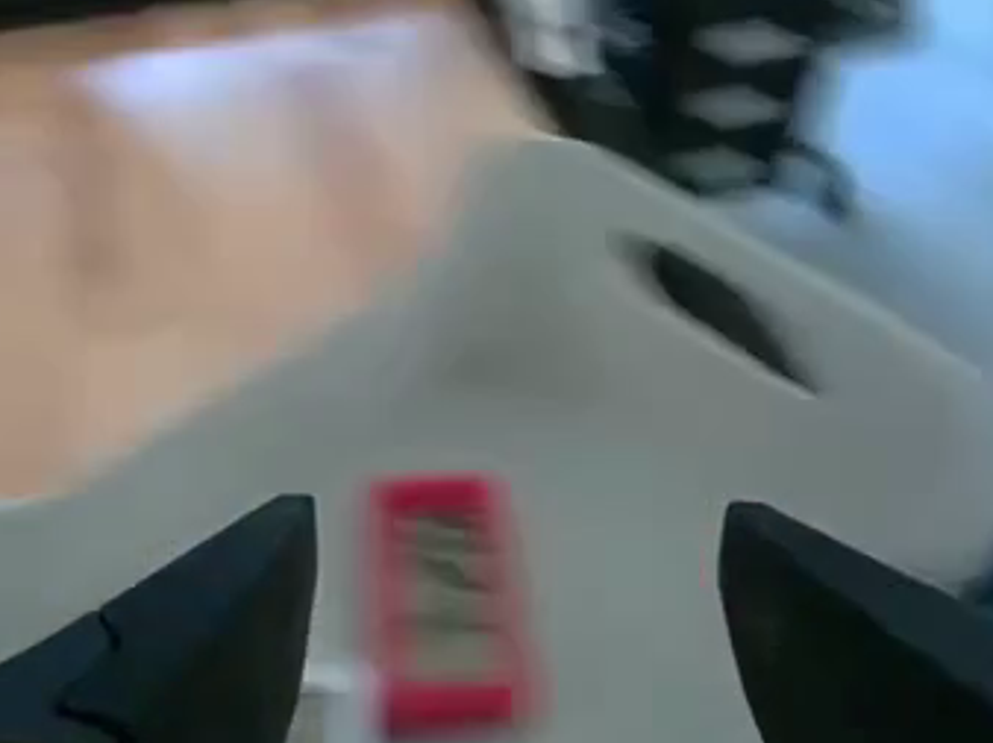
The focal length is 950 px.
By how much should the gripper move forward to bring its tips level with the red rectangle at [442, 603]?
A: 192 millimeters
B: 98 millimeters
B: 98 millimeters
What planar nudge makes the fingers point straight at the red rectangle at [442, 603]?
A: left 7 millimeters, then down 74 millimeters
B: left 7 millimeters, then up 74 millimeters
A: left 7 millimeters, then down 74 millimeters
